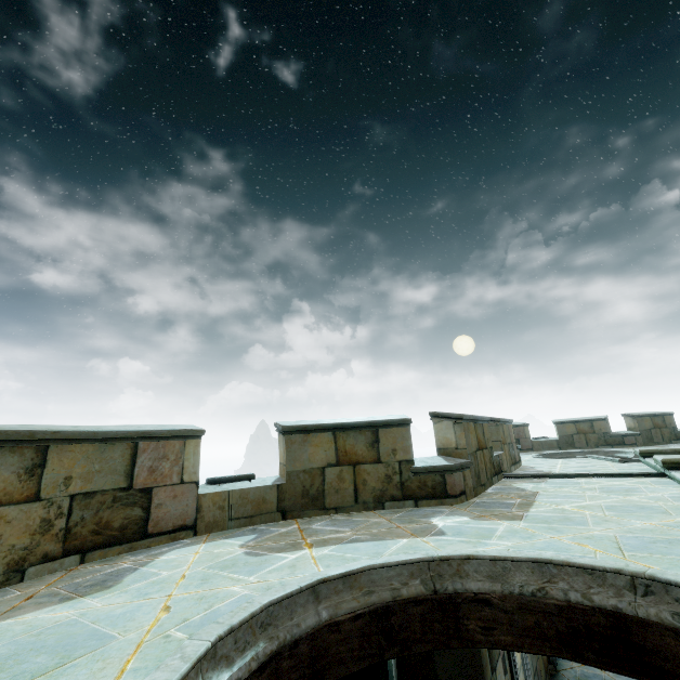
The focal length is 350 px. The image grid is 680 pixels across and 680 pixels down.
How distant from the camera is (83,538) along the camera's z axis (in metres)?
3.89

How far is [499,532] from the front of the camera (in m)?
3.95

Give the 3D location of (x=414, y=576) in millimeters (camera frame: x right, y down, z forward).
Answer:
(653, 2101, 3048)

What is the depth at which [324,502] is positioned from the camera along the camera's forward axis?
5.61 meters

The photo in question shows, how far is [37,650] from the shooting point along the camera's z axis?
6.97 feet

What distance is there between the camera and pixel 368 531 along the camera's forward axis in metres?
4.40

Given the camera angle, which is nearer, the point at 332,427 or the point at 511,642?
the point at 511,642

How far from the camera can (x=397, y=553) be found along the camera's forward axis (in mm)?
3448

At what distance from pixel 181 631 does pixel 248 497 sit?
3.09 metres

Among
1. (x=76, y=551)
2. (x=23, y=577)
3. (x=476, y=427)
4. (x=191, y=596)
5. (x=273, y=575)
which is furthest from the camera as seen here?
(x=476, y=427)

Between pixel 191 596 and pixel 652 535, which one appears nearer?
pixel 191 596

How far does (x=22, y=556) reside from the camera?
3409 mm

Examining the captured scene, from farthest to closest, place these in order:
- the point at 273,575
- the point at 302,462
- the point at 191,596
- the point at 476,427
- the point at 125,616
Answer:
the point at 476,427 > the point at 302,462 > the point at 273,575 > the point at 191,596 > the point at 125,616

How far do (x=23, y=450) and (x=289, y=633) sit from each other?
3.26 m

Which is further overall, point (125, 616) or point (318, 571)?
point (318, 571)

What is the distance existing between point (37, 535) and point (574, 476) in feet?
30.8

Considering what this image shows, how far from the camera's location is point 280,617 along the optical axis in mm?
2468

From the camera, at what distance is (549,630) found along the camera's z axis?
2731 millimetres

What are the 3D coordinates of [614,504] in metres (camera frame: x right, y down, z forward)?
(3.92, 2.37, 4.94)

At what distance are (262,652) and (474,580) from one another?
6.01 ft

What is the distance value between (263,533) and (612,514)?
177 inches

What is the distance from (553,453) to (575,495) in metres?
11.4

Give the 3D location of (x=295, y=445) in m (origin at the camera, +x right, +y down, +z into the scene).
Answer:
(-0.75, 1.79, 5.76)
